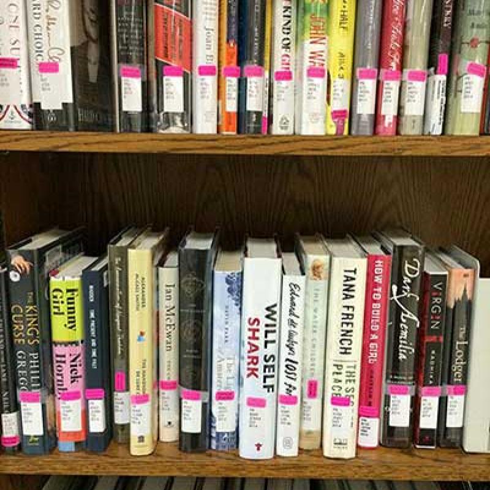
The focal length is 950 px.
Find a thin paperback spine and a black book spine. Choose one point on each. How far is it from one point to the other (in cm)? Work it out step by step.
Thin paperback spine: at (290, 365), depth ≈ 103.6 cm
Black book spine: at (401, 346), depth ≈ 104.3 cm
Difference in the image plane ≈ 12.4 cm
Depth difference = 104.3 - 103.6 = 0.7 cm
Total distance = sqrt(difference in the image plane^2 + depth difference^2) = sqrt(12.4^2 + 0.7^2) = 12.4 cm
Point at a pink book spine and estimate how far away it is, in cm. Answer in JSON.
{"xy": [374, 348], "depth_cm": 104.2}
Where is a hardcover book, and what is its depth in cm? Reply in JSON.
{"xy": [37, 329], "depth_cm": 103.2}
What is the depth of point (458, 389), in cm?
105.1
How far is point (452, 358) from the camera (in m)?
1.047
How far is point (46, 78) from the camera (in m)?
0.990
